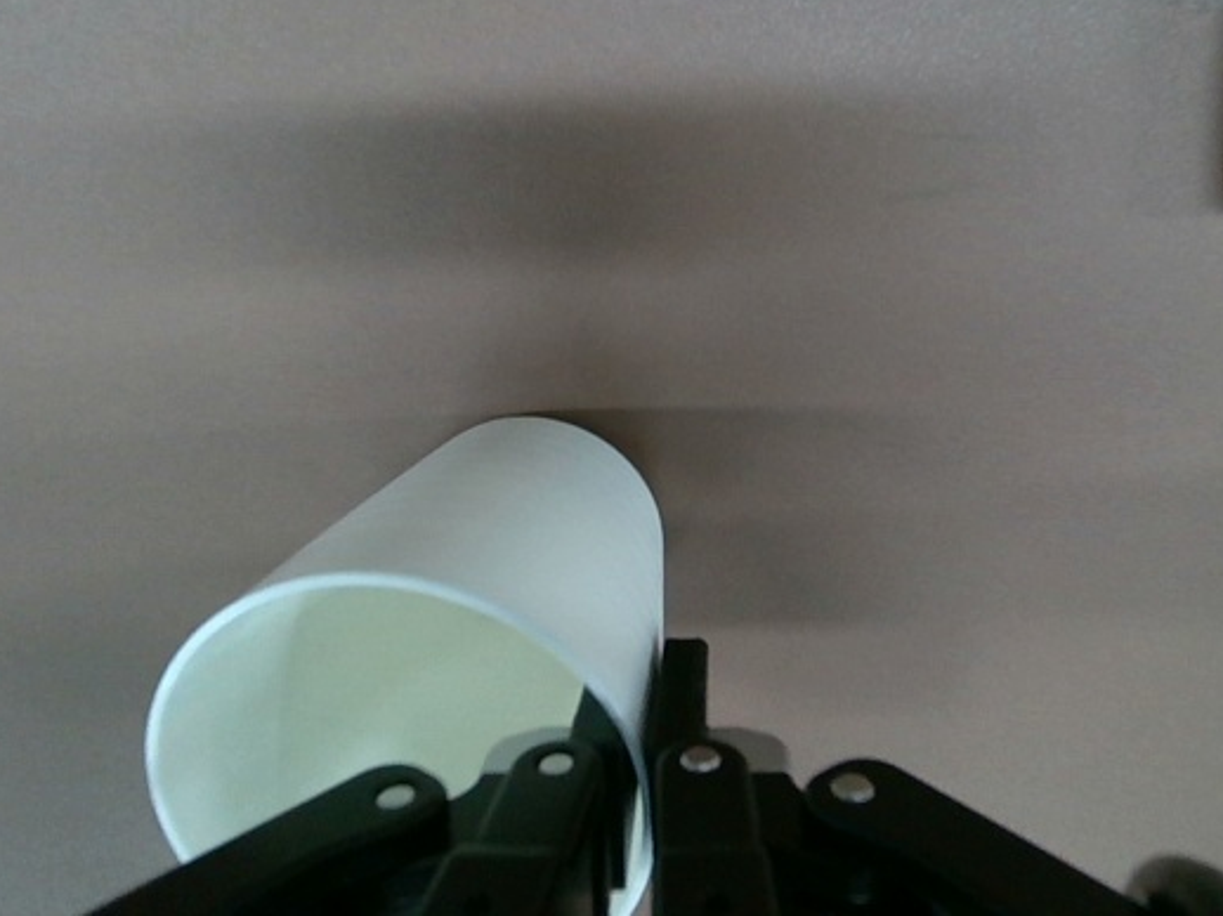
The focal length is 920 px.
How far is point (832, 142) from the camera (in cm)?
17.0
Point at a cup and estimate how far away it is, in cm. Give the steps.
Position in the image: (471, 539)
Edge pixels: (209, 619), (652, 675)
Size in the image = √((652 − 209)² + (675 − 619)²) = 447 px
Actual size ≈ 6.5 cm
Distance = focal length × actual size / size in the image = 920 × 6.5 / 447 = 13.4 cm
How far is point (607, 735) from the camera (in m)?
0.128
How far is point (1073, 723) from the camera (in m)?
0.208
